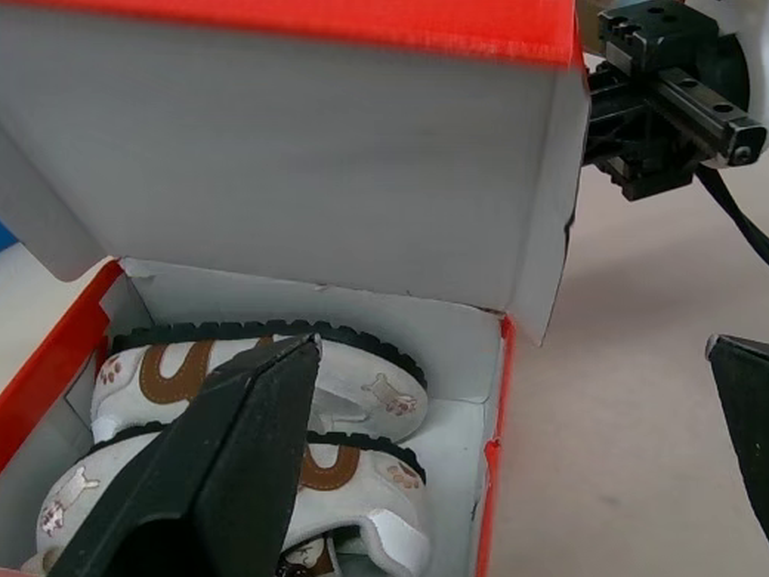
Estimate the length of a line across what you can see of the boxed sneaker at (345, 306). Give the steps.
Physical size ≈ 21.5 cm
Edge pixels: (71, 306), (550, 306)
Size in pixels = 550 − 71 = 479 px
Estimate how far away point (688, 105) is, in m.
0.191
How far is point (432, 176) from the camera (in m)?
0.198
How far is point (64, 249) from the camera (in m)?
0.261
